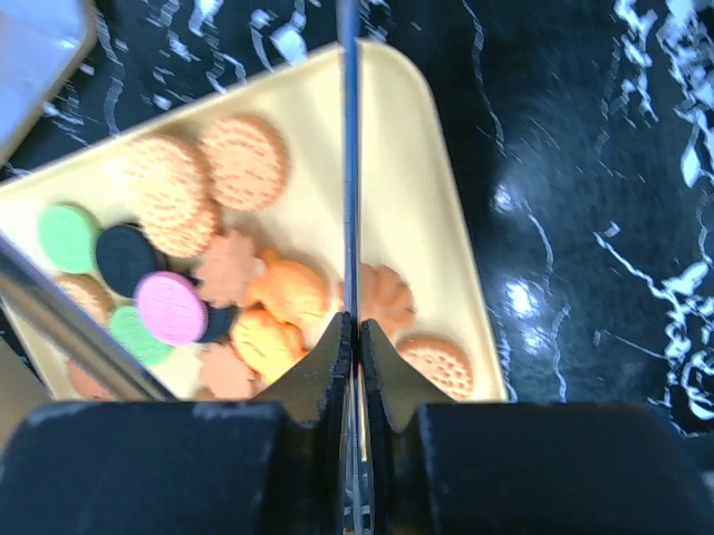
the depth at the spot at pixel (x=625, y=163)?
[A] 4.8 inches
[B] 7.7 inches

[B]

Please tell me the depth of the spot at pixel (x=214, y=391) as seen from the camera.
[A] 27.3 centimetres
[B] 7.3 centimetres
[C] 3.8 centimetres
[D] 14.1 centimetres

[A]

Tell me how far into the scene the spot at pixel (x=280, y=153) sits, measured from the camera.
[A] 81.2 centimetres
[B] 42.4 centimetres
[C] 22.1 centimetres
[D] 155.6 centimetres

[C]

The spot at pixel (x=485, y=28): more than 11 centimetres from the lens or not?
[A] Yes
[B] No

[A]

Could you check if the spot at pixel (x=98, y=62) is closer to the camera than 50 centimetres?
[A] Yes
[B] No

[A]

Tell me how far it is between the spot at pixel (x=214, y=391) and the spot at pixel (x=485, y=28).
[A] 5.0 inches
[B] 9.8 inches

[B]

